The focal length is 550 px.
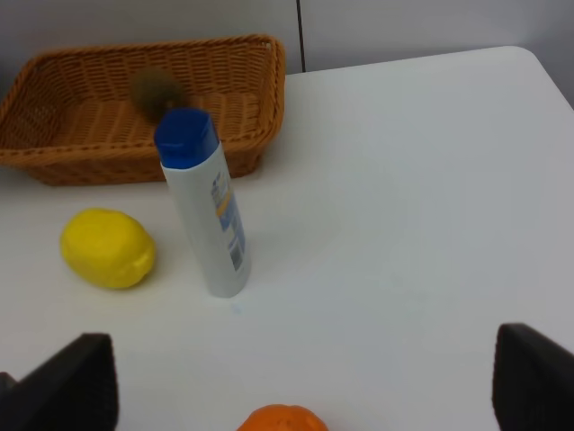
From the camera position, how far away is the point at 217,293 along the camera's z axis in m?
0.460

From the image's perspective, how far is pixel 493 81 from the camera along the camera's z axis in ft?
2.097

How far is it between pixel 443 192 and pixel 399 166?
0.177ft

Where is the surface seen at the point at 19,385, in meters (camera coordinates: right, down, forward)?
(-0.047, 0.030, 0.097)

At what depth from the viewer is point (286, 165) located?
57.0 cm

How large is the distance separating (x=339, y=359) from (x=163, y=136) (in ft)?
0.687

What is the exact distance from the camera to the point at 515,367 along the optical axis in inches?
4.45

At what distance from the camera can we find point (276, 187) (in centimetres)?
54.8

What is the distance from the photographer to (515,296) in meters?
0.442

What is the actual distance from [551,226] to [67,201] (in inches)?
18.12

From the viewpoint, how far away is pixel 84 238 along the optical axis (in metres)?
0.445

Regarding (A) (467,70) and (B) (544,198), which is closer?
(B) (544,198)

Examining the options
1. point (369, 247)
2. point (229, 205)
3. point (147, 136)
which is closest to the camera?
point (229, 205)

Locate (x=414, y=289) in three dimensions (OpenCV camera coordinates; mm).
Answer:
(105, 61, 454)

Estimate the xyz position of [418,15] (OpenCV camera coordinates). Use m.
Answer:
(0.156, -0.237, 0.654)

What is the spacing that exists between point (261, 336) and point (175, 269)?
0.106 m

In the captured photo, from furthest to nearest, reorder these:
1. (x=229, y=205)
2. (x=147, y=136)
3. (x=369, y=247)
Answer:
(x=147, y=136), (x=369, y=247), (x=229, y=205)

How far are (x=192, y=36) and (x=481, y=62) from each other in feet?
1.153

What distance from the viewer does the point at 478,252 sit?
1.557 feet

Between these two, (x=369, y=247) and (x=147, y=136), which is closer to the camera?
(x=369, y=247)

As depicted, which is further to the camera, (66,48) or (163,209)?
(66,48)

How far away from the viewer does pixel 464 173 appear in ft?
1.775

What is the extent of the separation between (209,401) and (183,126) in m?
0.199
